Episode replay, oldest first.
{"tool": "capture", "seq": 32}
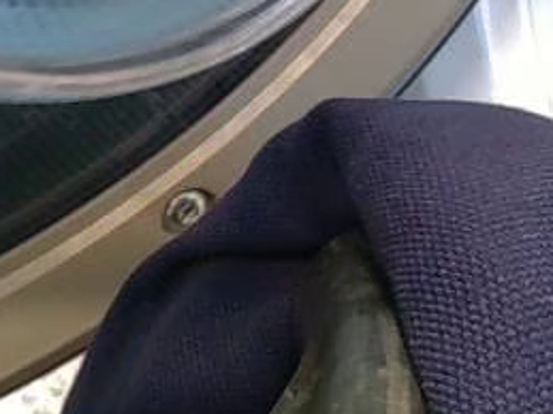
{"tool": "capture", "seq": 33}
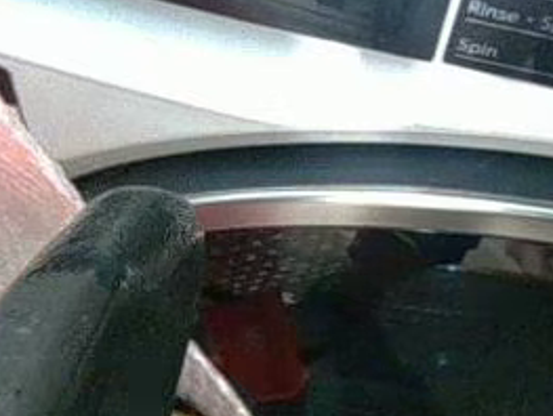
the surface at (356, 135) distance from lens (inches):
9.8
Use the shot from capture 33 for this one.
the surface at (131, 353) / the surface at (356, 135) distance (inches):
7.0
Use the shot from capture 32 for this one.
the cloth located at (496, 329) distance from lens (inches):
2.4
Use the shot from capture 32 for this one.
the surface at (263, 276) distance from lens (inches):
4.1
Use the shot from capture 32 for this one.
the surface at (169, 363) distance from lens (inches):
4.1
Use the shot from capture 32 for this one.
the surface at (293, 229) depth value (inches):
3.9
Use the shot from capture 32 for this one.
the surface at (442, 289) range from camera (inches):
2.6
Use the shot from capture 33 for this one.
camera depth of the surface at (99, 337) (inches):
2.8
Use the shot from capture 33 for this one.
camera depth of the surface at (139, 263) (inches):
3.2
